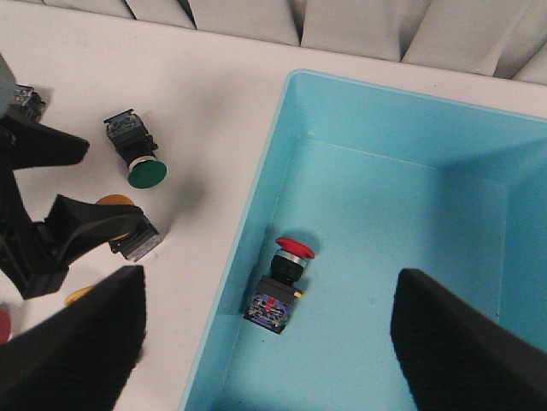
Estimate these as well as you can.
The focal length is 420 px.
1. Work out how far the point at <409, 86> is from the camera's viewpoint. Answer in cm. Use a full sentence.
The point at <409, 86> appears at a camera distance of 47.3 cm.
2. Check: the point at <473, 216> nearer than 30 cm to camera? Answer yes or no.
no
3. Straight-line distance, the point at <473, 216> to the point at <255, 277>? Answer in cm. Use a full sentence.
The point at <473, 216> and the point at <255, 277> sit about 21.9 cm from each other.
